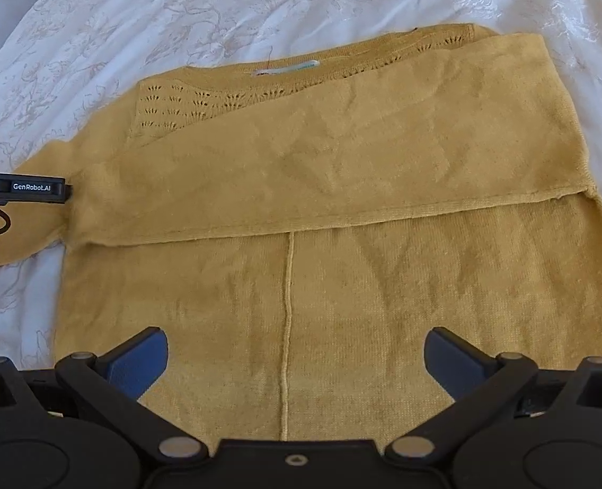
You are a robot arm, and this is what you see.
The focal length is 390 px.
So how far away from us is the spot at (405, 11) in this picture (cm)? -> About 30 cm.
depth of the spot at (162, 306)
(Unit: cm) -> Close to 24 cm.
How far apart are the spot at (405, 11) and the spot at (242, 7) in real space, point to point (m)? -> Around 0.18 m.
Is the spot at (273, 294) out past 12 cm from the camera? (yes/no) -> Yes
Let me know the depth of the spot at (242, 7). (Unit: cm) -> Somewhere near 37 cm.
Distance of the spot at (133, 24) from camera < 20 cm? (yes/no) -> No
